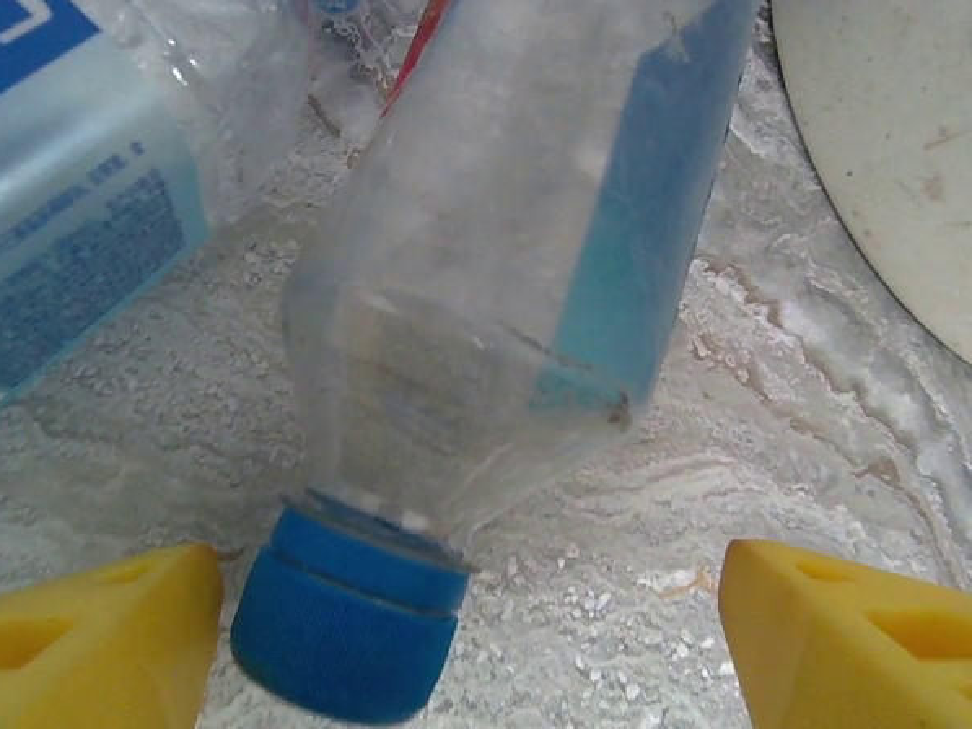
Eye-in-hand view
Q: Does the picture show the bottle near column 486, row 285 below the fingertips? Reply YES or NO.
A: NO
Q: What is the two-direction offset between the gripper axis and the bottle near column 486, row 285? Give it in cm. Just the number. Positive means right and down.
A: (0.2, -4.2)
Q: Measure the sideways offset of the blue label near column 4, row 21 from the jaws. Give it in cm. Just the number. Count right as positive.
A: -4.8
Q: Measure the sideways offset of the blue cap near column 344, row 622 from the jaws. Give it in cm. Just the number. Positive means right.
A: -1.6
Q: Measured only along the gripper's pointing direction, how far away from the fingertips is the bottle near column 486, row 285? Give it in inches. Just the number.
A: 0.4
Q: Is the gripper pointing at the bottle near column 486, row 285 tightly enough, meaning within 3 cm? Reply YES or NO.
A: NO
